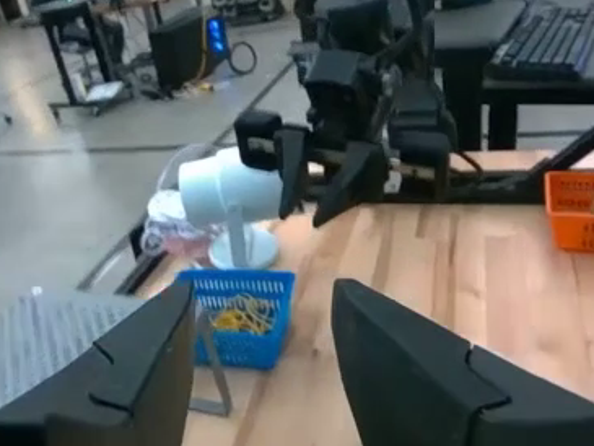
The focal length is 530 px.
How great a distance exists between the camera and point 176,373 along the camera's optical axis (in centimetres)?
8.2

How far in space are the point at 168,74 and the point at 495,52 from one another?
413.4 centimetres

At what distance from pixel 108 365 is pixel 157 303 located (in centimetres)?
2.3

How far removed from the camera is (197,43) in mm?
4954

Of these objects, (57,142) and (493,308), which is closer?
(493,308)

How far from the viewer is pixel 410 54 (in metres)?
0.528

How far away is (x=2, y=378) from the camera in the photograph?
422 mm

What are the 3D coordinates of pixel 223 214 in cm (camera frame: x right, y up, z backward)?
(-9.8, 1.2, -68.5)

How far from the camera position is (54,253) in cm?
259.5

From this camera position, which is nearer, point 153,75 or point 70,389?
point 70,389

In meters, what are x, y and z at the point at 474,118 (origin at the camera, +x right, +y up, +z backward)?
(0.363, 0.220, -1.156)

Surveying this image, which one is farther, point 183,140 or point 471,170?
point 183,140

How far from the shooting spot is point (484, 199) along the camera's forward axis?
0.819 meters

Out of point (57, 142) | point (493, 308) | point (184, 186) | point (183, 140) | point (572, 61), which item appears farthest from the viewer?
point (57, 142)

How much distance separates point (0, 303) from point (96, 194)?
40.54 inches

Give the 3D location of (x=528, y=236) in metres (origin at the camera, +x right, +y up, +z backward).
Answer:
(0.296, -0.017, -0.738)

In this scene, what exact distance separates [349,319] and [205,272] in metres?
0.576

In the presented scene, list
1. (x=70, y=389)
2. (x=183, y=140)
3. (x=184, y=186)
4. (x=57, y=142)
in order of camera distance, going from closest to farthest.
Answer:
1. (x=70, y=389)
2. (x=184, y=186)
3. (x=183, y=140)
4. (x=57, y=142)

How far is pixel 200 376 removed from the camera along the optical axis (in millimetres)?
584

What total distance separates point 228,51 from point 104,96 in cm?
132.9

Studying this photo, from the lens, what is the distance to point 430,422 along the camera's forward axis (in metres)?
0.072

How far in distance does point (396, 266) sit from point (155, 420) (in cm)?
66.6

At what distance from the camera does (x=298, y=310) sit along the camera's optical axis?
2.180 feet
